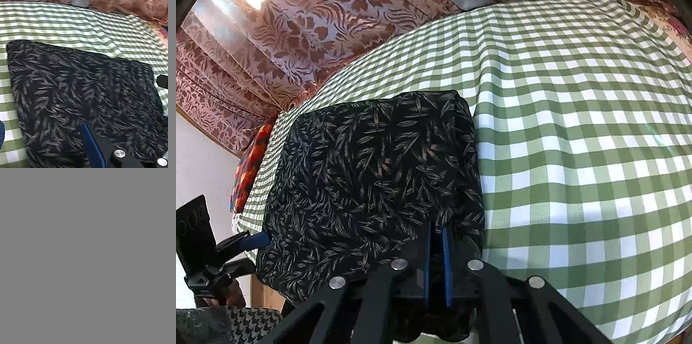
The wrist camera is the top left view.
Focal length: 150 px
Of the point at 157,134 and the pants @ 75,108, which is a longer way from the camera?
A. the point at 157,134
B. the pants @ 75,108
A

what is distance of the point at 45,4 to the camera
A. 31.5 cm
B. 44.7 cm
B

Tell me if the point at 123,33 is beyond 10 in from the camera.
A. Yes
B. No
A

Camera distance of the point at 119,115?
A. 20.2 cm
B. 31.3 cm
A

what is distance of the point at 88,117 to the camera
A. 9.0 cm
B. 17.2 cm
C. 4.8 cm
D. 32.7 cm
B

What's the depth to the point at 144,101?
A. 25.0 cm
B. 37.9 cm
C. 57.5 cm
A

